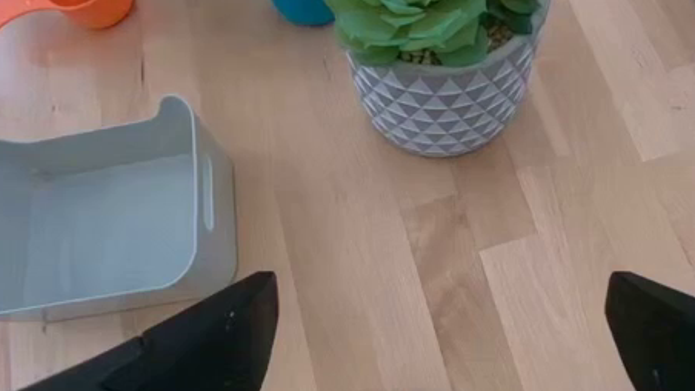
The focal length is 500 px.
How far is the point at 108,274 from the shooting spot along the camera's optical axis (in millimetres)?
414

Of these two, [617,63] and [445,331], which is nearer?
[445,331]

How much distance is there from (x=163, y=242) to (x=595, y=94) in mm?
367

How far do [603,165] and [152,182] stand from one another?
0.364 metres

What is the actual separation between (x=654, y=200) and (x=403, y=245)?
19.0cm

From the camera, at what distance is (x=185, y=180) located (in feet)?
1.405

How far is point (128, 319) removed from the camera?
15.74 inches

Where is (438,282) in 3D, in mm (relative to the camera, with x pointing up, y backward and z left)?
(-64, -361, -68)

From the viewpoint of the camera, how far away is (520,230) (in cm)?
36.2

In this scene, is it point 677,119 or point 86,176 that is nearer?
point 677,119

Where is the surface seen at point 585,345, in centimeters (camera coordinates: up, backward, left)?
(-10.4, -32.5, -16.5)

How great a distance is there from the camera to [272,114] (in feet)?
1.436

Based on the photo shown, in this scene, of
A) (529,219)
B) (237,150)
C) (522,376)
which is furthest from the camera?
(237,150)

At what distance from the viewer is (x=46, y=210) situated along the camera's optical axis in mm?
446

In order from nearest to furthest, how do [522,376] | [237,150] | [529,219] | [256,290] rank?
1. [256,290]
2. [522,376]
3. [529,219]
4. [237,150]

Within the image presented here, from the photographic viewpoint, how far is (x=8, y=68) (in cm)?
51.5

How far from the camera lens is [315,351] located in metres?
0.362

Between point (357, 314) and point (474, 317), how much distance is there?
0.085 m

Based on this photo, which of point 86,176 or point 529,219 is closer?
point 529,219

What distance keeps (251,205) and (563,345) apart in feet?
0.854

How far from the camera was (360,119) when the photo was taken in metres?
0.419

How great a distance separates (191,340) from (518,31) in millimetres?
260

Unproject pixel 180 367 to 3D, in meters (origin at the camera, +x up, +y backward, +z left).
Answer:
(-0.024, -0.071, 0.023)
